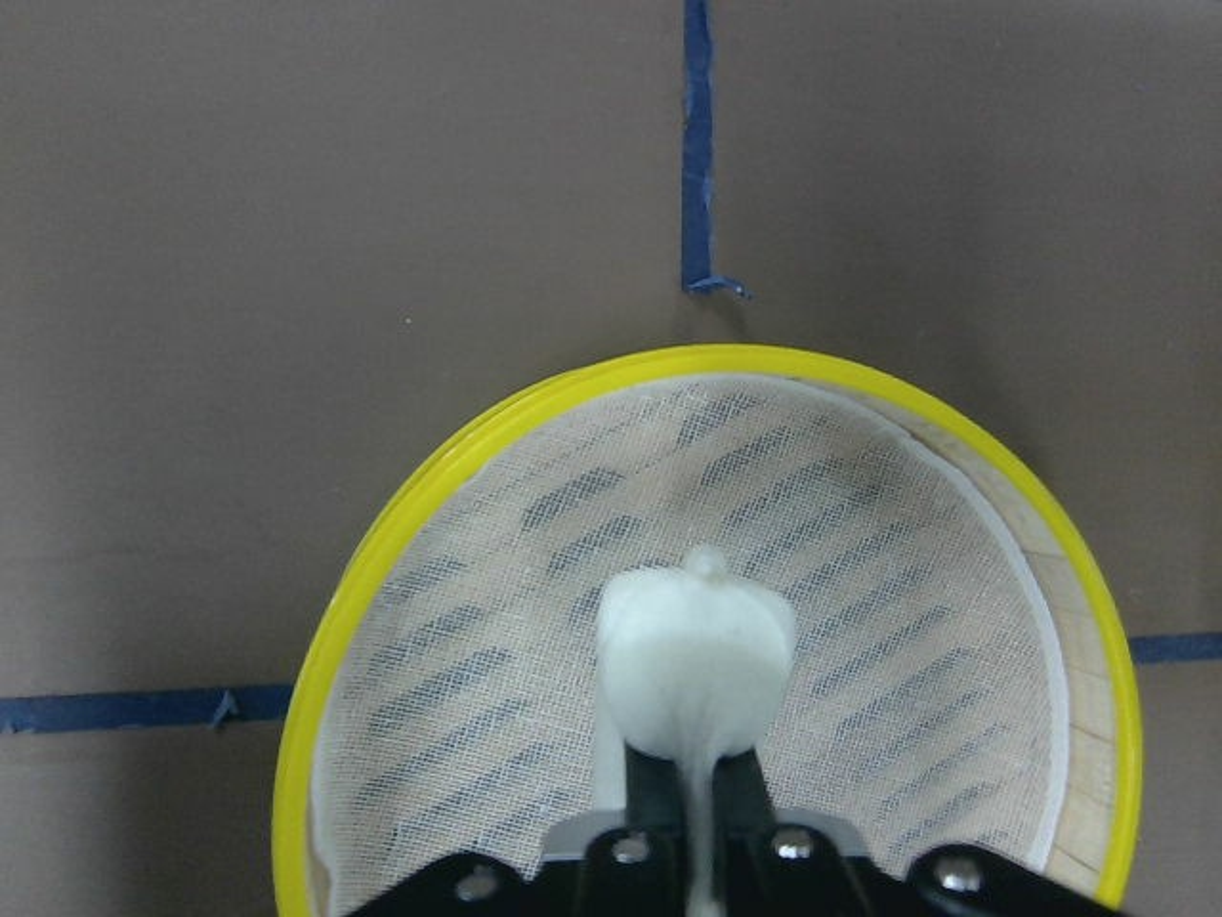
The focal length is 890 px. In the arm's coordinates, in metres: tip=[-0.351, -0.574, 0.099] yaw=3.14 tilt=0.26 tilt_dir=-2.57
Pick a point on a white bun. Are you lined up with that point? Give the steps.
White bun: pixel (690, 652)
Going straight down, the gripper lands at: (597, 678)
Offset right in the image: about 0.002 m
Offset up in the image: about 0.022 m
Image right, in the arm's axes = (cos(yaw), sin(yaw)) = (cos(3.14), sin(3.14)) = (-1.000, 0.002)
Image up, in the arm's axes = (-sin(yaw), cos(yaw)) = (-0.002, -1.000)
Move = offset right * image right + offset up * image up = 0.002 * (-1.000, 0.002) + 0.022 * (-0.002, -1.000) = (-0.002, -0.022) m
Target = tip + move = (-0.351, -0.574) + (-0.002, -0.022) = (-0.353, -0.596) m
Length of the move = sqrt((-0.002)^2 + (-0.022)^2) = 0.022 m
Lined up (within 0.02 m)? 0.022 >= 0.02, so no
